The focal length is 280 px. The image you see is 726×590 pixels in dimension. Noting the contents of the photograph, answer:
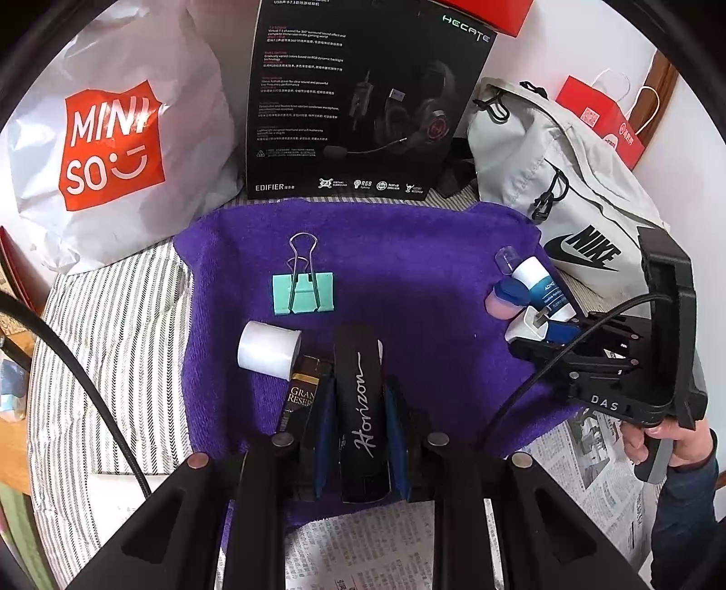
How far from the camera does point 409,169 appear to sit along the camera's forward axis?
27.0 centimetres

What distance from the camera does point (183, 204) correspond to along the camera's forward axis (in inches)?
7.17

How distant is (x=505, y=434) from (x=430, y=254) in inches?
6.71

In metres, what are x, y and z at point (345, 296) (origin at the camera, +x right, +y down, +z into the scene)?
(-0.009, -0.014, 0.205)

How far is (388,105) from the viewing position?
7.86 inches

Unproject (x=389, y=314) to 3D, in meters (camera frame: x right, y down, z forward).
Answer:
(0.023, -0.001, 0.205)

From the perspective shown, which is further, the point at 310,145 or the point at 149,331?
the point at 310,145

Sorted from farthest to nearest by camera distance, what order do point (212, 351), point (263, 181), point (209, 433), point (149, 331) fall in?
1. point (263, 181)
2. point (149, 331)
3. point (212, 351)
4. point (209, 433)

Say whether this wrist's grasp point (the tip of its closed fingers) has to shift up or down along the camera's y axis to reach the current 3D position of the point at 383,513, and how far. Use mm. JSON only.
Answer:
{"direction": "down", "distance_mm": 80}

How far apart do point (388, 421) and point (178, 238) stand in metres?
0.194

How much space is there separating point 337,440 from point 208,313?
100 millimetres

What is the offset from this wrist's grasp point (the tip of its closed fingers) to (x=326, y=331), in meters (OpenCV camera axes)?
(-0.021, -0.024, 0.055)

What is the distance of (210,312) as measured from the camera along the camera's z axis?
144 mm

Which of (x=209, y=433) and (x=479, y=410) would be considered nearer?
(x=209, y=433)

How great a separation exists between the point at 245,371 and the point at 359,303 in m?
0.094

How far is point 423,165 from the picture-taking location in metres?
0.270

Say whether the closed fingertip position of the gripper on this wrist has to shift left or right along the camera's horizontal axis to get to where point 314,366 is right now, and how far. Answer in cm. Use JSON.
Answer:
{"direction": "left", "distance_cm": 2.6}

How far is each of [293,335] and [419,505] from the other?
0.421 feet

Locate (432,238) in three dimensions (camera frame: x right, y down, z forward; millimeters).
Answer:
(71, -74, 254)

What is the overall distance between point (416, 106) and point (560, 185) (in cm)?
17.8

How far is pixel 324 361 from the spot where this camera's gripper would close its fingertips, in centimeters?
4.0

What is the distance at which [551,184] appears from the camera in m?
0.226

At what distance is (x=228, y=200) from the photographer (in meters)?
0.237

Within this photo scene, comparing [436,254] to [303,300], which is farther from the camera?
[436,254]

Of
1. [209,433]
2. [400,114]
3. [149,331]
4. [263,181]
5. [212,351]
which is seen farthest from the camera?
[263,181]

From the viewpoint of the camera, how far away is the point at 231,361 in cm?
14.7

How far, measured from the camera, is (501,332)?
220 millimetres
